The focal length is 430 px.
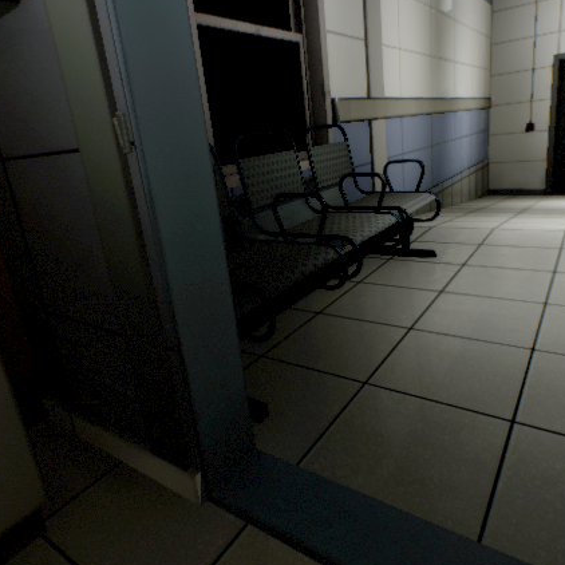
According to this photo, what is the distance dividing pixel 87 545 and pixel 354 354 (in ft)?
3.78

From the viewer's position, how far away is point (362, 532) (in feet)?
3.39

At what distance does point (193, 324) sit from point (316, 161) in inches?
73.8

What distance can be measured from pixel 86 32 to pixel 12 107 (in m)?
0.44

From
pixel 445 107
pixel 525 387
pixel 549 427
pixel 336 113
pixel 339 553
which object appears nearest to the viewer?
pixel 339 553

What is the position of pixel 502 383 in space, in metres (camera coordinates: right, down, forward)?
(0.79, 0.36, 1.55)

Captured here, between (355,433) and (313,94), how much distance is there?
2493 mm

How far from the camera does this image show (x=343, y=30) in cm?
317

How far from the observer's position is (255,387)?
1706 mm

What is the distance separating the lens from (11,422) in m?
1.03

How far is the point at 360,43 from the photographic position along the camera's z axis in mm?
3419

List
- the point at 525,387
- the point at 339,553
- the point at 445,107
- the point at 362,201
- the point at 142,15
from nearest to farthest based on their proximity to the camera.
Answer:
the point at 142,15 < the point at 339,553 < the point at 525,387 < the point at 362,201 < the point at 445,107

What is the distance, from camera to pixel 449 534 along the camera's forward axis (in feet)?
3.29

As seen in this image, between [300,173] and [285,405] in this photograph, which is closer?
[285,405]

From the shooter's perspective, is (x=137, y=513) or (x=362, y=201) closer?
(x=137, y=513)

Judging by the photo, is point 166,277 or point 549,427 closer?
point 166,277

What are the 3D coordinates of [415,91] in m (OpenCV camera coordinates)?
(1.44, -2.07, 4.52)

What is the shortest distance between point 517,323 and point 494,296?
1.06 feet

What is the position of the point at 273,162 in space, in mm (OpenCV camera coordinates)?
(-46, -665, 2332)

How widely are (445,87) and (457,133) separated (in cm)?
85

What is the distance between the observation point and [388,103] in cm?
386

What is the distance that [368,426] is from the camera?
4.65 ft

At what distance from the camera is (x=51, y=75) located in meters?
0.98
